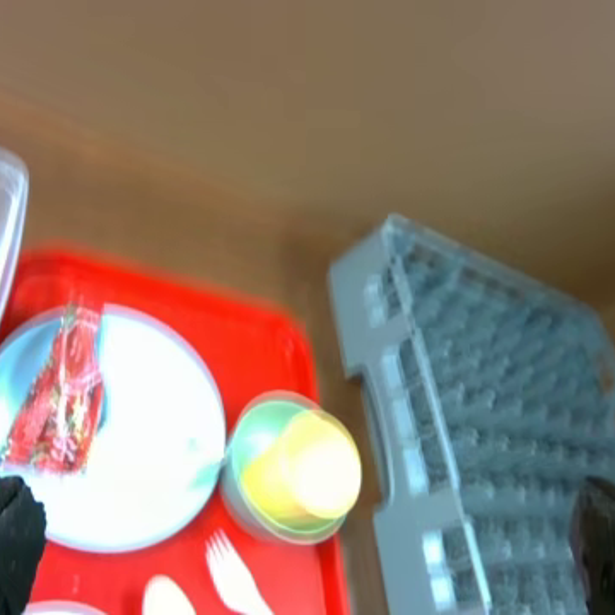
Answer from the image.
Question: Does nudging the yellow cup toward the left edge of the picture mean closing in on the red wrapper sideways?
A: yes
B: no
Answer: A: yes

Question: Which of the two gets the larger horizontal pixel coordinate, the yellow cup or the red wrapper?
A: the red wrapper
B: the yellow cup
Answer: B: the yellow cup

